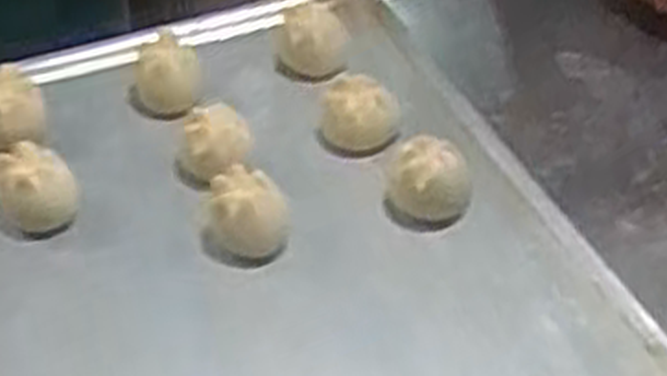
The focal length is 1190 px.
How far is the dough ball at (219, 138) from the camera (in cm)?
67.9
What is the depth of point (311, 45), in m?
0.742
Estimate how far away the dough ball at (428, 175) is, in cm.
64.7
